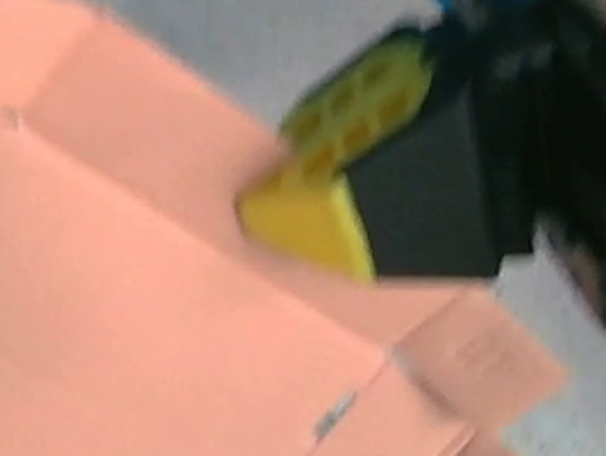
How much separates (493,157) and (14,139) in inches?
4.80

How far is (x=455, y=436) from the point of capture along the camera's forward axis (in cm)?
30.7

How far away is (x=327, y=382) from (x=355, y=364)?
0.41 inches

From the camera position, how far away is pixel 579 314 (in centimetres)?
63.0

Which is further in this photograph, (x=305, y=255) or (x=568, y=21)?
(x=305, y=255)

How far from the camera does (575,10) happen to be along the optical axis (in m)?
0.23

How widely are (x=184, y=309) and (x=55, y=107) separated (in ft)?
0.24

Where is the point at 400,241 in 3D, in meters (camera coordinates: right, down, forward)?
(0.025, 0.004, 0.238)

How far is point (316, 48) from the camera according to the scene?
0.61 metres

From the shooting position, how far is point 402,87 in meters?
0.24

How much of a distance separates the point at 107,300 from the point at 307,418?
0.08 meters

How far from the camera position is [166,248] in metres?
0.25

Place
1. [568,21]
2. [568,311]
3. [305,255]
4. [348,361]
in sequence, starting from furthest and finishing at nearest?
[568,311] → [348,361] → [305,255] → [568,21]

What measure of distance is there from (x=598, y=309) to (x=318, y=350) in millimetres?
86

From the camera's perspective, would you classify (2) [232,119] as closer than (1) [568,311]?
Yes

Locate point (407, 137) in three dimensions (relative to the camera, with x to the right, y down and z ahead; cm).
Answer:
(2.4, -2.2, 22.1)

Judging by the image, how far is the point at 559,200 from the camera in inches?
9.37

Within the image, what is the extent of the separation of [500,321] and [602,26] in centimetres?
9.6

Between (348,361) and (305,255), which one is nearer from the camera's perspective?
(305,255)

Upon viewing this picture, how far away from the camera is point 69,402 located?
0.838ft

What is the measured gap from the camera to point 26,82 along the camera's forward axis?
0.21 meters

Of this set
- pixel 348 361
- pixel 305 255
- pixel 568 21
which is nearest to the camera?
pixel 568 21

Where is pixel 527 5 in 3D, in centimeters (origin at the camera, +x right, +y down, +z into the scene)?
(5.6, -5.7, 23.7)
